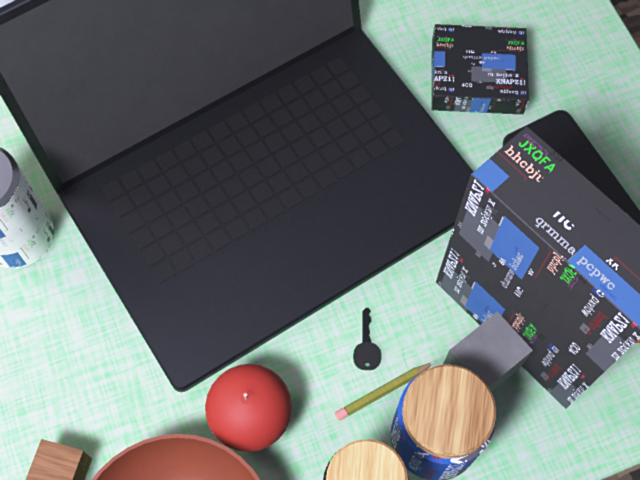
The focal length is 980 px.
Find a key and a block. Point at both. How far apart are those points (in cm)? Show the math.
Key: at (366, 347), depth ≈ 85.1 cm
Block: at (491, 351), depth ≈ 79.2 cm
Gap across the image ≈ 9.9 cm
Depth gap = 85.1 - 79.2 = 5.9 cm
Distance = √(gap across the image² + depth gap²) = √(9.9² + 5.9²) = 11.5 cm
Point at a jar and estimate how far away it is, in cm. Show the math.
Pixel: (443, 422)
Opposite edges: (401, 395), (483, 449)
Span in the image = √((483 - 401)² + (449 - 395)²) = 98 px
True span ≈ 7.4 cm
Depth = focal length × true span / span in the image = 980 × 7.4 / 98 = 74.0 cm
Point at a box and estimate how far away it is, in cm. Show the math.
Pixel: (479, 69)
Opposite edges: (432, 67), (527, 71)
Span in the image = √((527 - 432)² + (71 - 67)²) = 95 px
True span ≈ 9.0 cm
Depth = focal length × true span / span in the image = 980 × 9.0 / 95 = 92.8 cm
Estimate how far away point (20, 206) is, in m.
0.80
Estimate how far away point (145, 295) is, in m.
0.86
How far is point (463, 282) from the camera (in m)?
0.82
